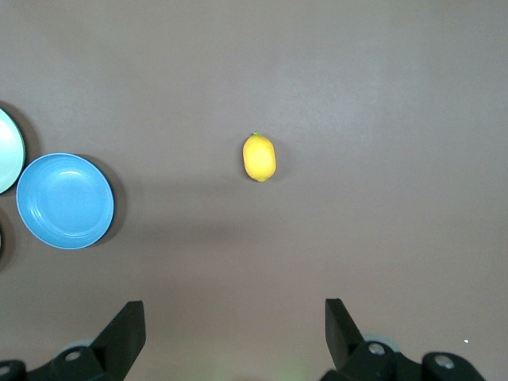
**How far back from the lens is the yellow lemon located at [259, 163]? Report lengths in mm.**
554 millimeters

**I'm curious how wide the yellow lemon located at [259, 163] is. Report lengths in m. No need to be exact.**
0.06 meters

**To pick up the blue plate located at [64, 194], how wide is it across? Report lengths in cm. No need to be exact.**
19 centimeters

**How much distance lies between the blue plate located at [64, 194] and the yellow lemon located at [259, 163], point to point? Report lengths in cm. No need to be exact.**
41 centimeters

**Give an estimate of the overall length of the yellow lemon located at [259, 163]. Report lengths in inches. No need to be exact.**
4 inches

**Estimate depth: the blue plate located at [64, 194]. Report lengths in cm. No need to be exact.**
62 centimeters

